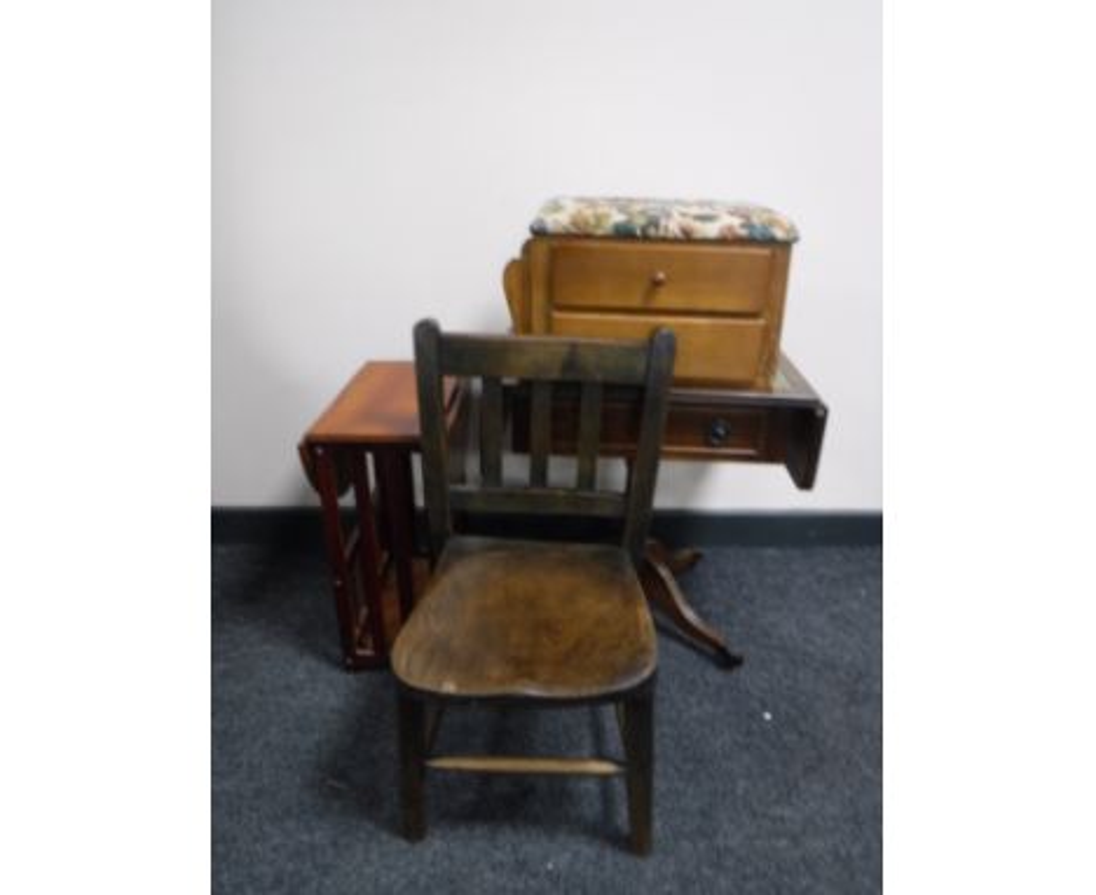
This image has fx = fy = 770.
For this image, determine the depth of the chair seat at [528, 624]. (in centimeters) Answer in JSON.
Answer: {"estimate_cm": 103.7}
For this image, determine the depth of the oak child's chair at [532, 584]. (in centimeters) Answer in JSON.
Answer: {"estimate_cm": 111.3}
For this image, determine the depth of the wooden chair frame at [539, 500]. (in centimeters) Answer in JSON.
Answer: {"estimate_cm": 114.1}
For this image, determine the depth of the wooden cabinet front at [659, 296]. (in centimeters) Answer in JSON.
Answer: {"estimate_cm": 114.0}
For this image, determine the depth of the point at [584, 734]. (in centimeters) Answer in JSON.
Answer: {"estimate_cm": 130.7}
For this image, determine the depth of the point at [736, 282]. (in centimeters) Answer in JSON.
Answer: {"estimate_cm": 112.7}
